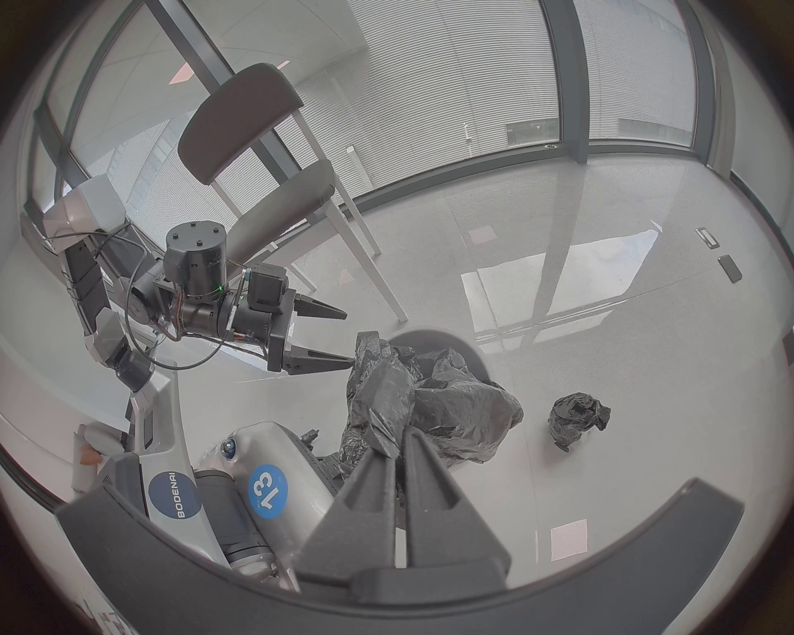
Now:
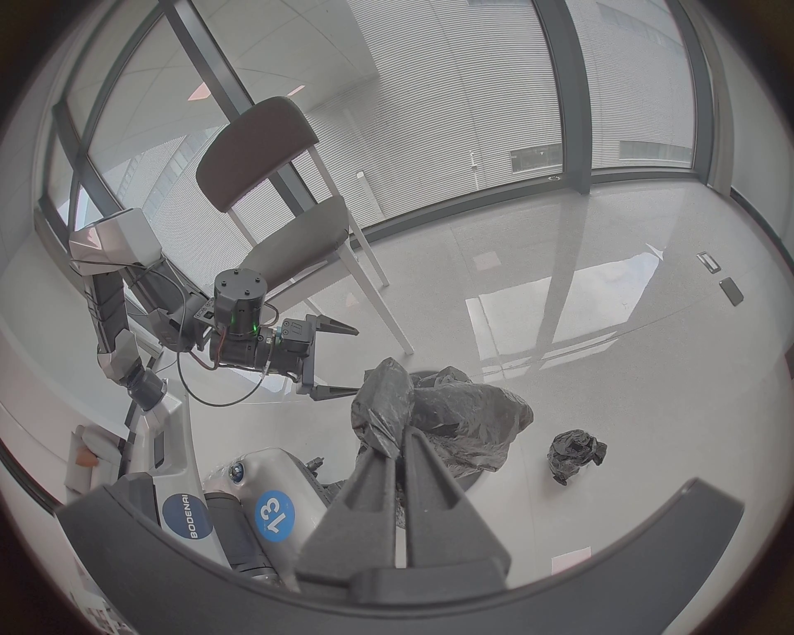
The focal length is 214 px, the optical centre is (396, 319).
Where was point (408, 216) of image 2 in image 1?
[400, 184]
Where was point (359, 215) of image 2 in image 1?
[349, 186]
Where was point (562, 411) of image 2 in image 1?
[560, 377]
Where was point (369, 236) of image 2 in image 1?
[361, 206]
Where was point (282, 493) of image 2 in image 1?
[275, 467]
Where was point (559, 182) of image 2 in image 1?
[556, 150]
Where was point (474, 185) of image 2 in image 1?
[468, 155]
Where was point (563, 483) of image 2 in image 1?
[565, 449]
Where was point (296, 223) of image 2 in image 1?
[280, 190]
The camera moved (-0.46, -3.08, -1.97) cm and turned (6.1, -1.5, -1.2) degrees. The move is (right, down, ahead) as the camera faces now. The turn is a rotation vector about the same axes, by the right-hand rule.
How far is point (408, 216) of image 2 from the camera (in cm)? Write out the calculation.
In image 1: (400, 184)
Lens distortion: too large to triangulate
Depth by eye: about 113.7 cm
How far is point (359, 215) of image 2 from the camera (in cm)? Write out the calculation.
In image 1: (349, 186)
Lens distortion: too large to triangulate
Depth by eye: about 118.0 cm
